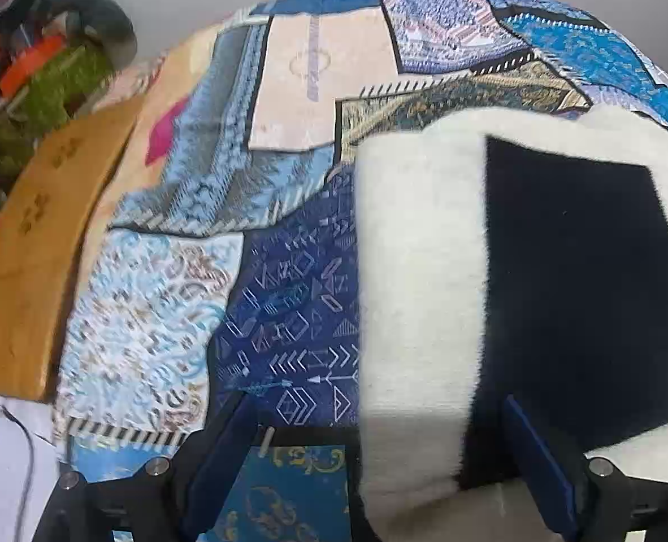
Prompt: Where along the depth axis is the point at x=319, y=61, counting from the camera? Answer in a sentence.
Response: From the viewpoint of this photo, the point at x=319, y=61 is 0.381 m away.

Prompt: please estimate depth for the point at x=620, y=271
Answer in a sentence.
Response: Seen from the camera, the point at x=620, y=271 lies at a depth of 0.108 m.

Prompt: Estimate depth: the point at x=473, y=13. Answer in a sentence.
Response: The estimated depth of the point at x=473, y=13 from the camera is 0.377 m.

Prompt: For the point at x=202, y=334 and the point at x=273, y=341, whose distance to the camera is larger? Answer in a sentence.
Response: Measured from the camera, the farther of the point at x=202, y=334 and the point at x=273, y=341 is the point at x=202, y=334.

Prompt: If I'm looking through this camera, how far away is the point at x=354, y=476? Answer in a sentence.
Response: The distance from the camera to the point at x=354, y=476 comes out to 0.108 m.

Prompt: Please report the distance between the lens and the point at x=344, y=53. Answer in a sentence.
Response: The depth at the point at x=344, y=53 is 0.379 m.

